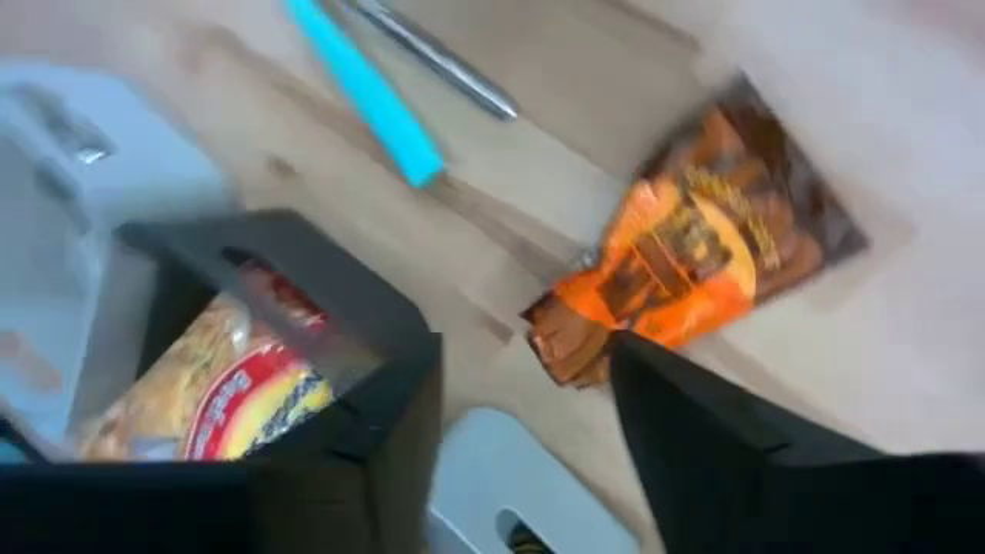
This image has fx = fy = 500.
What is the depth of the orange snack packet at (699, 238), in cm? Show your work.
Physical size ≈ 11.9 cm
Opposite edges: (538, 359), (806, 159)
Size in pixels = sqrt((806 - 538)^2 + (359 - 159)^2) = 334 px
Depth = focal length * physical size / size in pixels = 500 * 11.9 / 334 = 17.8 cm
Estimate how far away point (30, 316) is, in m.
0.346
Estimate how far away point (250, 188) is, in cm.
28.5
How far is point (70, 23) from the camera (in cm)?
30.2
